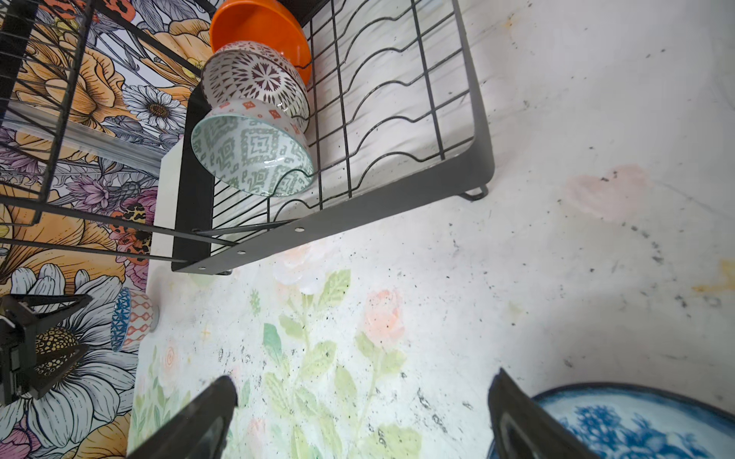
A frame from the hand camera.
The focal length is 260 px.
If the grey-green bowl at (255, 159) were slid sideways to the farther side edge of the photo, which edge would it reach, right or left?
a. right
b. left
a.
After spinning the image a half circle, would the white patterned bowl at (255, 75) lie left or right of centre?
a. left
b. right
b.
